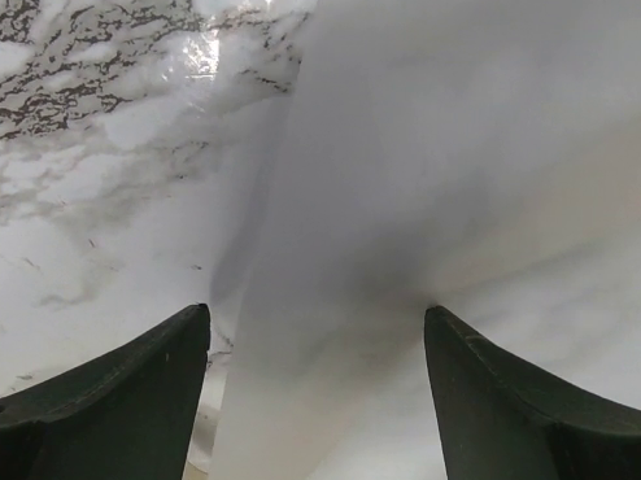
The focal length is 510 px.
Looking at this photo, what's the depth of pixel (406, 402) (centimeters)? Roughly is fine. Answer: 17
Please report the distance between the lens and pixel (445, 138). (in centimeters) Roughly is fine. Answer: 12
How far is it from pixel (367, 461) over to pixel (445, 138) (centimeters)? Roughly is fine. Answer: 12
